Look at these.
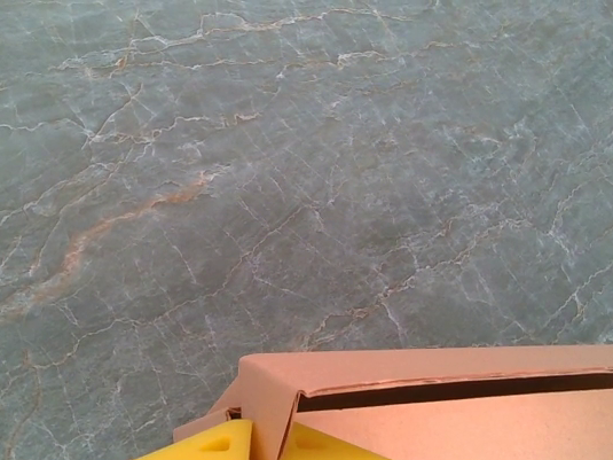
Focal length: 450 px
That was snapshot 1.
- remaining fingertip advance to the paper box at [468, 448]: 0.03 m
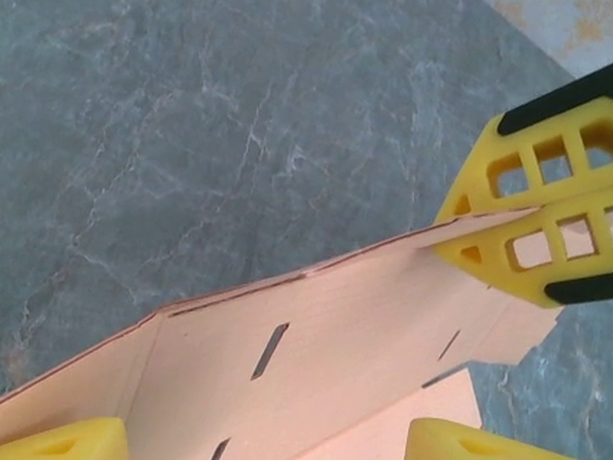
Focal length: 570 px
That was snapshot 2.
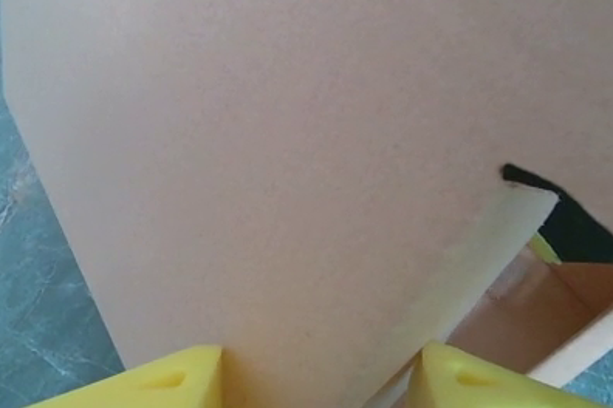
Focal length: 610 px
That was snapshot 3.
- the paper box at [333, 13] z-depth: 0.07 m
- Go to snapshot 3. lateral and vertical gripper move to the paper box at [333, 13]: 0.00 m right / 0.06 m up
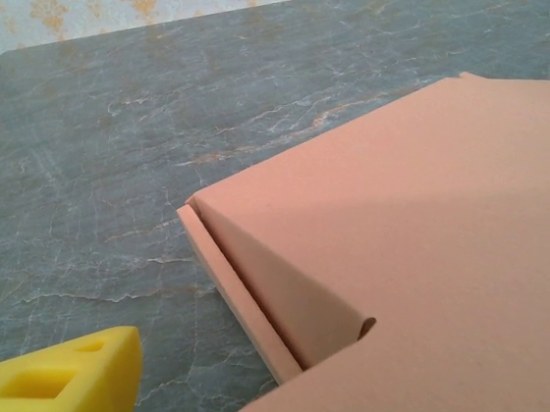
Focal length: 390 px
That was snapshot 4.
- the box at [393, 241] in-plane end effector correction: 0.05 m right / 0.01 m up
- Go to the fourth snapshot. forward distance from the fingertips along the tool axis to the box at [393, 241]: 0.03 m
